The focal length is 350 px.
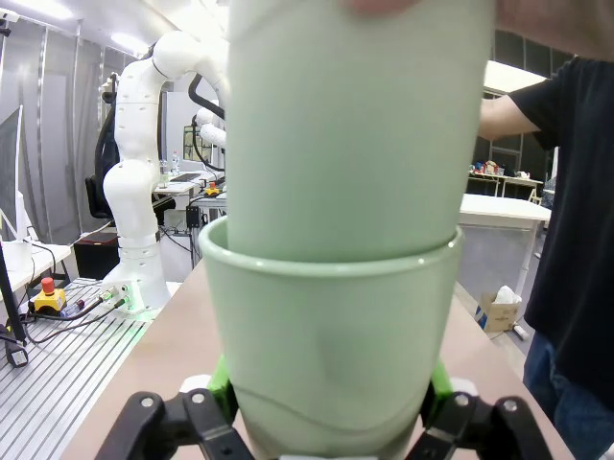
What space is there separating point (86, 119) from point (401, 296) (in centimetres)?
440.8

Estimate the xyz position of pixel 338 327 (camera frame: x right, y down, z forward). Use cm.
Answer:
(0.7, 1.8, 7.3)

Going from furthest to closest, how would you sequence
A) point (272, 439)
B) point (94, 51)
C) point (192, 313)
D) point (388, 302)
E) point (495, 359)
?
point (94, 51), point (192, 313), point (495, 359), point (272, 439), point (388, 302)

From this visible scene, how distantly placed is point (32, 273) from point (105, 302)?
26.4cm

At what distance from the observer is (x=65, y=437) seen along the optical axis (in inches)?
16.76

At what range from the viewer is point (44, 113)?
101.90 inches

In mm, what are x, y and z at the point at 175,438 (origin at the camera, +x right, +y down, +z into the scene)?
(-40, 58, 88)

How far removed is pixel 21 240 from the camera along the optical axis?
0.745 m

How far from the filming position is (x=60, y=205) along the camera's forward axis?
3083 mm

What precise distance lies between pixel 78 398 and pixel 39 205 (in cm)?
322.9

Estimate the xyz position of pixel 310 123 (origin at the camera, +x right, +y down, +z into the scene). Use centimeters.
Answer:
(0.1, -2.3, 6.3)

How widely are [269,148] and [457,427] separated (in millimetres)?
88

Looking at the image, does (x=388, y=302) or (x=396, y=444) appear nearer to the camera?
(x=388, y=302)

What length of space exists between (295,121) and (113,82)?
8.130ft

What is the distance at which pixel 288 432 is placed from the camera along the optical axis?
9.1 centimetres

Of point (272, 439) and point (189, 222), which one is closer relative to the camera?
point (272, 439)

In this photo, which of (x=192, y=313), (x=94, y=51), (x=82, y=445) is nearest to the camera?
(x=82, y=445)

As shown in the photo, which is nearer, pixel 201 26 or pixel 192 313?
pixel 192 313

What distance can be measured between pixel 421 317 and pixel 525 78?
20.212ft

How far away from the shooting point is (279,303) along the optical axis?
74 millimetres

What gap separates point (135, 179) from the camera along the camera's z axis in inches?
28.55

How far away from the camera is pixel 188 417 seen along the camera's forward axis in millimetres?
89

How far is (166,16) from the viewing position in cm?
287.7
